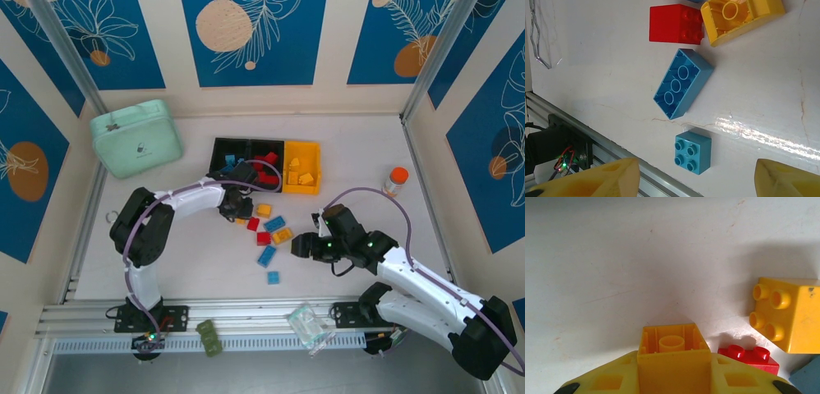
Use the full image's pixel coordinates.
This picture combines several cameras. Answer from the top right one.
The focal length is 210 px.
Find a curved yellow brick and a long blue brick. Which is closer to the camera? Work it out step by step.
Curved yellow brick: at (742, 8), depth ≈ 15.1 cm
Long blue brick: at (684, 83), depth ≈ 19.5 cm
Comparison: 15.1 < 19.5
Closer to the camera: curved yellow brick
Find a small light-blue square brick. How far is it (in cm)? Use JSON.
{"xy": [693, 151], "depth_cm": 19.4}
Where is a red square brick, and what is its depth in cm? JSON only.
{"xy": [675, 24], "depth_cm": 17.6}
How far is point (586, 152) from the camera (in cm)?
38.2
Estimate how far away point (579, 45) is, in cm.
36.6
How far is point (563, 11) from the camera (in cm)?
38.8
